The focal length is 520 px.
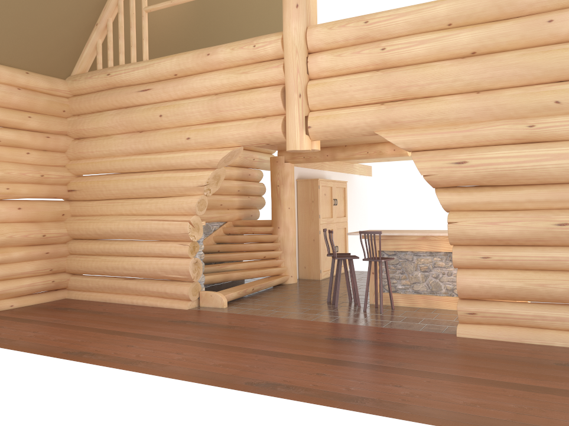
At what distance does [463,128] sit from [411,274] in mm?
2965

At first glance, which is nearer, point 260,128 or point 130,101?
point 260,128

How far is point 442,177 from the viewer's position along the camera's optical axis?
695cm

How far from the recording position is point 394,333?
23.1 ft

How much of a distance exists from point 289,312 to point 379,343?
2.32 meters

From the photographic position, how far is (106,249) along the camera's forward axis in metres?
9.97

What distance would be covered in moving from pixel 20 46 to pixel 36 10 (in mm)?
729

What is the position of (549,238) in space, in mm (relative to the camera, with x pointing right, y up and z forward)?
(3209, -305, 6389)

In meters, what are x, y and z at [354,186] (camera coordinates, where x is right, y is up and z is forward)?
(2.14, 0.83, 16.12)

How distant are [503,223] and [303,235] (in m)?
6.43

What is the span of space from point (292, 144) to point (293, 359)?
3359 millimetres

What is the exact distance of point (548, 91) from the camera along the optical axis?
20.9ft

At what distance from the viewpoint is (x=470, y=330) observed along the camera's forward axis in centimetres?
679

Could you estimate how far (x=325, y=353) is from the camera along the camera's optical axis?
6.17 meters

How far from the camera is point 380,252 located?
8.42 meters

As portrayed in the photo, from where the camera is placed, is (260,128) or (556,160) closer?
(556,160)

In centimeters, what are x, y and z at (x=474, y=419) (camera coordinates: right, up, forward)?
(152, -165, 420)

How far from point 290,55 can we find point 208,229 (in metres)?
5.01

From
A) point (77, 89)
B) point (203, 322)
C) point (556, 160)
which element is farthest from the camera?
point (77, 89)

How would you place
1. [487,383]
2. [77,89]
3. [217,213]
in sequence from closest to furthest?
1. [487,383]
2. [77,89]
3. [217,213]

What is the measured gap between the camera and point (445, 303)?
8623 millimetres

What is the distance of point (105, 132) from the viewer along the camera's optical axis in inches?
396
